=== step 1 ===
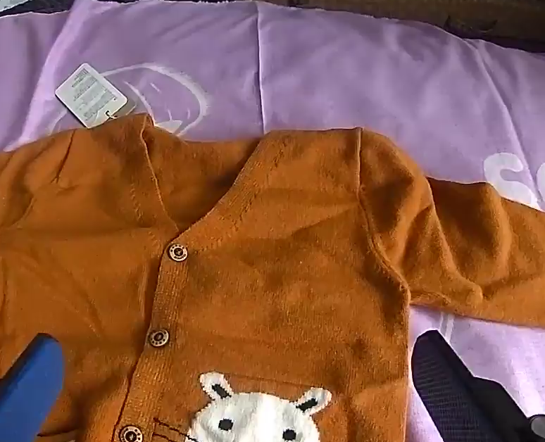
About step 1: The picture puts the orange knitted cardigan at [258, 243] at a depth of 28.5 centimeters.
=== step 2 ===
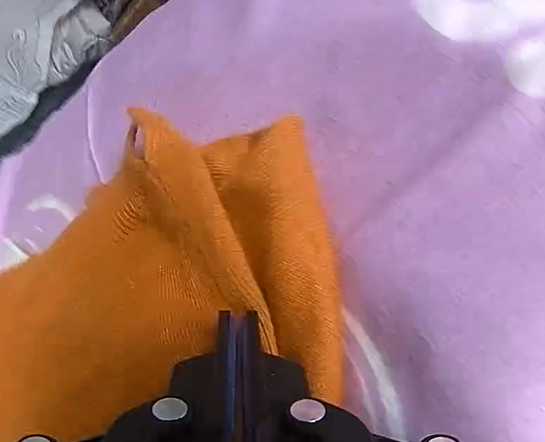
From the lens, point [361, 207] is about 12.0 centimeters away.
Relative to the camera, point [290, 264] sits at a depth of 11.3 centimeters.
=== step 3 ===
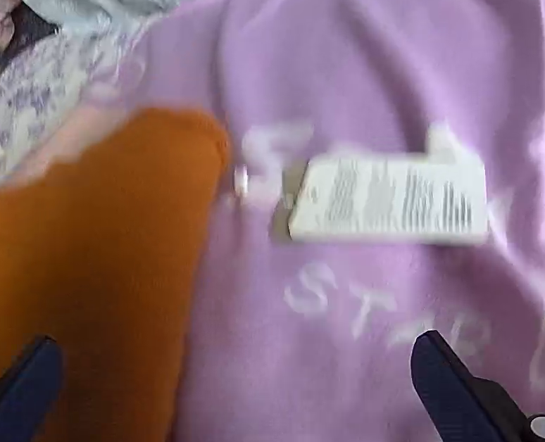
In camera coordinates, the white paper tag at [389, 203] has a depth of 17.7 centimeters.
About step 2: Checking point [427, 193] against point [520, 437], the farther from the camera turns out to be point [427, 193].
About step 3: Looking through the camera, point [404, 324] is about 15.7 centimeters away.
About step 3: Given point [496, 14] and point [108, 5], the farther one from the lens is point [108, 5].
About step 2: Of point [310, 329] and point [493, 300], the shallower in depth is point [493, 300].
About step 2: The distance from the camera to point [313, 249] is 11.4 centimeters.
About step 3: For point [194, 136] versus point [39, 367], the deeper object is point [194, 136].
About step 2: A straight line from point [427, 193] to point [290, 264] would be 4.0 centimeters long.
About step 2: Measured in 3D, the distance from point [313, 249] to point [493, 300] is 4.9 centimeters.
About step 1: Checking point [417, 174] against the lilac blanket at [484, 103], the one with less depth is point [417, 174].
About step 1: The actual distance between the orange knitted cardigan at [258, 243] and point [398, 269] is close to 9.4 centimeters.
